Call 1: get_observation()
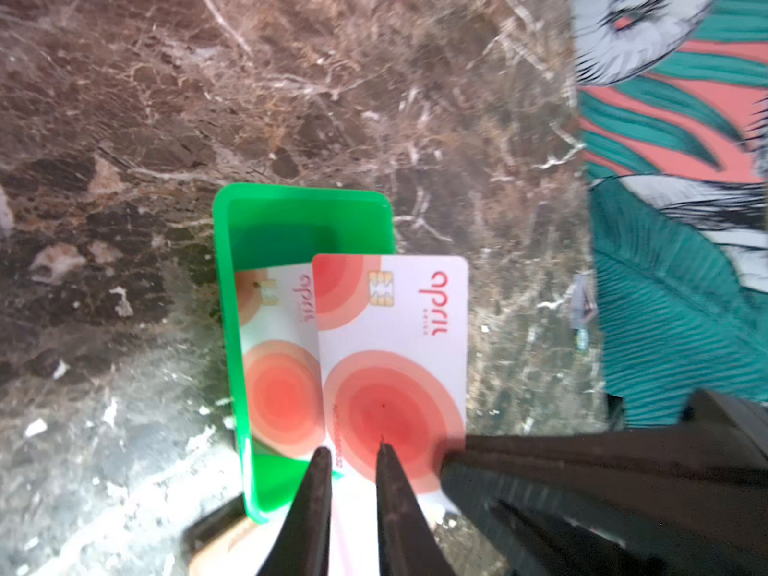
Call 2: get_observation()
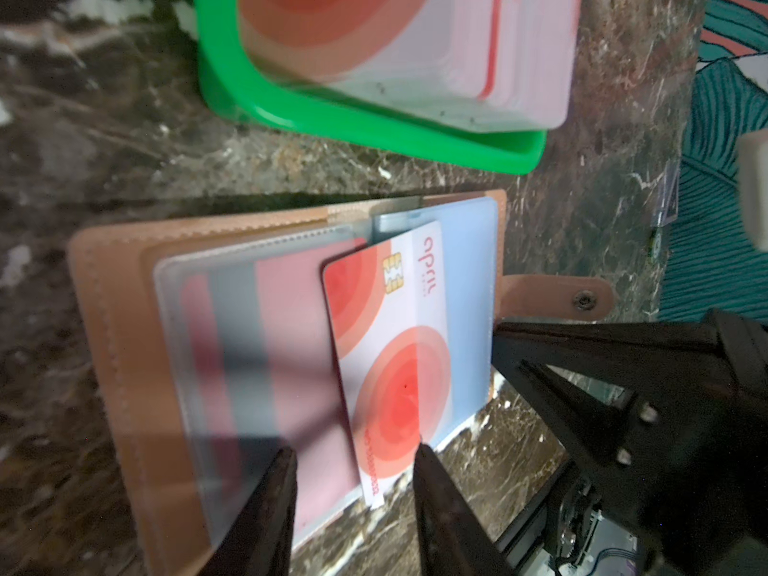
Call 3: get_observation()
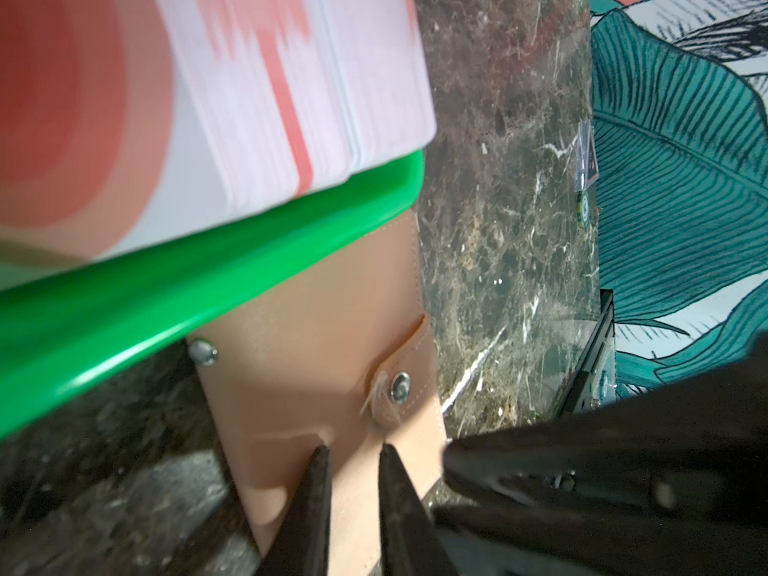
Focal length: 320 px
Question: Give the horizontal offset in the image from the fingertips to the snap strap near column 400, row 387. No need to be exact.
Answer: Close to 16mm right.

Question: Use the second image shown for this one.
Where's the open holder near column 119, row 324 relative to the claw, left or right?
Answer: My answer: left.

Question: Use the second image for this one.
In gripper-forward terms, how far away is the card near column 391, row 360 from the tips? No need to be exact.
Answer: That'd be 26mm.

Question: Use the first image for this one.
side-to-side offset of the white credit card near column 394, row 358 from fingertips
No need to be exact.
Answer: 13mm right, more or less.

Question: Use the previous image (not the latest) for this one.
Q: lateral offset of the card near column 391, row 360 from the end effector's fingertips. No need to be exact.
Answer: About 14mm right.

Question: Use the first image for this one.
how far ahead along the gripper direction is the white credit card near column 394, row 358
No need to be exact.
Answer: 17mm more.

